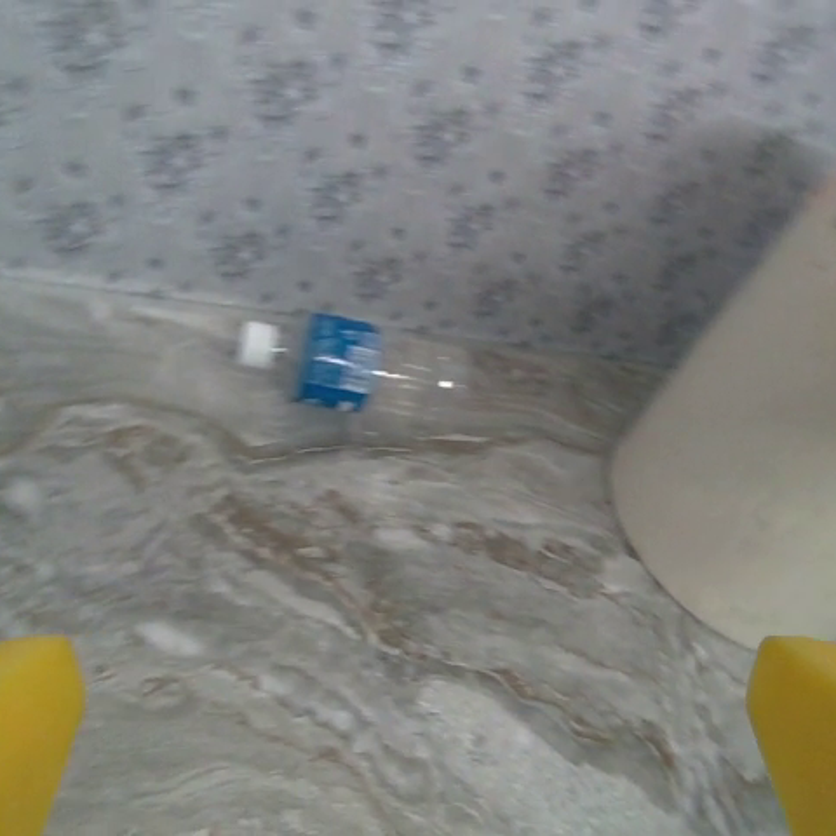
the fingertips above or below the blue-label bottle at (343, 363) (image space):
Below.
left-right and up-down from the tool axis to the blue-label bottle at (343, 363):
4.5 cm to the left; 8.9 cm down.
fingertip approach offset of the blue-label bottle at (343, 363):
35.1 cm.
